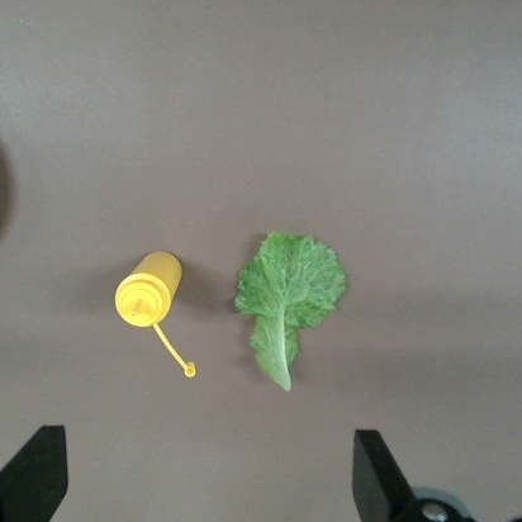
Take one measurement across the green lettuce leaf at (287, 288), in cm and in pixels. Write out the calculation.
Physical size ≈ 14.0 cm
Endpoints: (254, 349), (315, 240)
Size in pixels = √((315 − 254)² + (349 − 240)²) = 125 px
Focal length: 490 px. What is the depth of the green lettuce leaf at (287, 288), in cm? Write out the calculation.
Distance from the camera = focal length × physical size / size in pixels = 490 × 14.0 / 125 = 54.9 cm
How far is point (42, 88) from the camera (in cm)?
52.1
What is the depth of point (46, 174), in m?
0.537
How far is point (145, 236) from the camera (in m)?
0.551
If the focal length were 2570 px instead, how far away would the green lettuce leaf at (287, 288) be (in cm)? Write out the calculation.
Distance from the camera = focal length × physical size / size in pixels = 2570 × 14.0 / 125 = 287.8 cm
